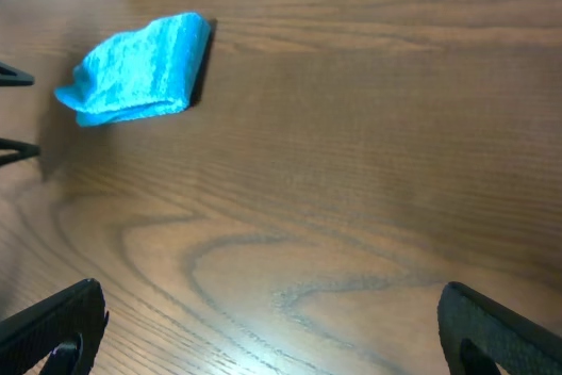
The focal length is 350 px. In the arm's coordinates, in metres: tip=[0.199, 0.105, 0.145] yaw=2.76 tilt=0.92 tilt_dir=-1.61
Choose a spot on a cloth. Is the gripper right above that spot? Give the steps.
Cloth: at (136, 72)
Where the gripper would land: (363, 323)
Error right in the picture ≈ -0.205 m
Error up in the picture ≈ 0.246 m
Picture right, in the arm's axes = (cos(yaw), sin(yaw)) = (cos(2.76), sin(2.76)) = (-0.928, 0.372)
Picture up, in the arm's axes = (-sin(yaw), cos(yaw)) = (-0.372, -0.928)
Move = error right * picture right + error up * picture up = -0.205 * (-0.928, 0.372) + 0.246 * (-0.372, -0.928) = (0.099, -0.305) m
Goal = tip + move = (0.199, 0.105) + (0.099, -0.305) = (0.298, -0.200) m
Distance to move = sqrt(0.099^2 + (-0.305)^2) = 0.321 m
Lined up (within 0.02 m)? 0.321 >= 0.02, so no
